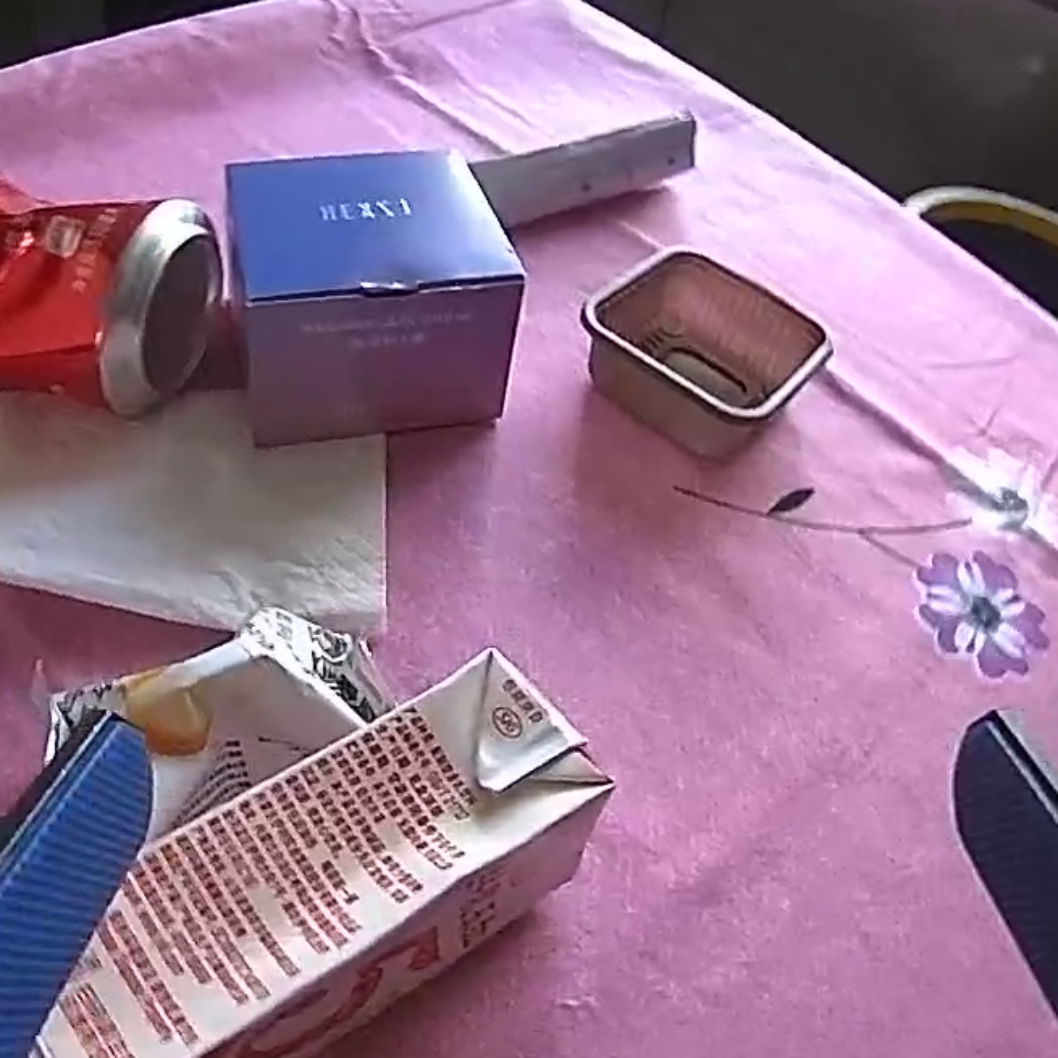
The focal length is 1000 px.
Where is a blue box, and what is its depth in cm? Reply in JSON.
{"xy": [375, 298], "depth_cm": 25.6}
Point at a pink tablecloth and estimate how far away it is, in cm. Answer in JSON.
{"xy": [803, 766], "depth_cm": 23.8}
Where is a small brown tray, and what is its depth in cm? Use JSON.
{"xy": [706, 346], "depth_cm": 34.7}
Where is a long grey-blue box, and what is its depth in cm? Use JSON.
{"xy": [601, 168], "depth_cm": 38.9}
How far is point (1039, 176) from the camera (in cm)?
79.4
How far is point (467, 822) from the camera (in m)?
0.163
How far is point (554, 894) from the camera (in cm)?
20.6
